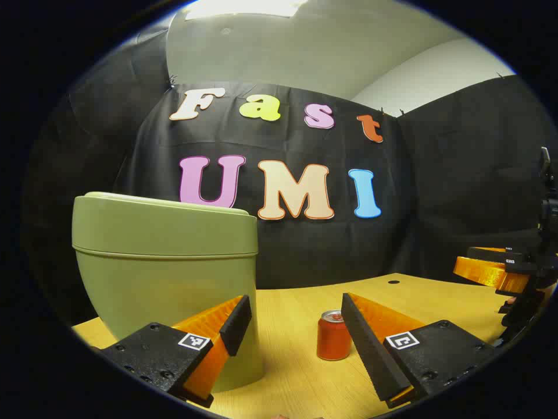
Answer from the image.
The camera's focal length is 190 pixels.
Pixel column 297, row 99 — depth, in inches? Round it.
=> 37
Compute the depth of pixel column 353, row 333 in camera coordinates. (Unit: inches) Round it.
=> 3
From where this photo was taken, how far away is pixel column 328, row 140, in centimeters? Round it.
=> 90
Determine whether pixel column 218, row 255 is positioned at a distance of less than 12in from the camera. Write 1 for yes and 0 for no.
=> 1
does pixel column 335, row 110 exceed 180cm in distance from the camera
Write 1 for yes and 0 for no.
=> 0
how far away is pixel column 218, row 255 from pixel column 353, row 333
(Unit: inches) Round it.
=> 5
